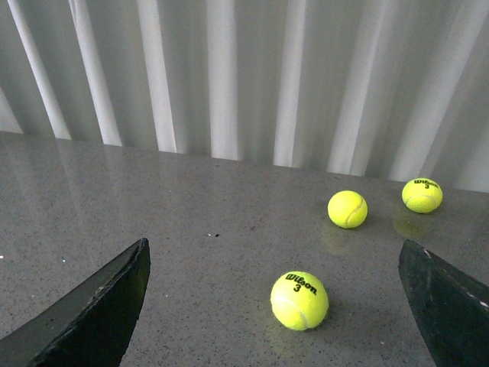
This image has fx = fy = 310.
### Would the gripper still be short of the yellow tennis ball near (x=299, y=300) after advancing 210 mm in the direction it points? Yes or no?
No

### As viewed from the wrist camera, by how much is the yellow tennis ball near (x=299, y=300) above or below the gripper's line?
211 mm down

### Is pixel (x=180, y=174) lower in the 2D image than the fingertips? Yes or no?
No

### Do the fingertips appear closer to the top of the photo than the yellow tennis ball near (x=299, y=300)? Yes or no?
Yes

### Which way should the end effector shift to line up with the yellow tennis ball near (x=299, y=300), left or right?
Right

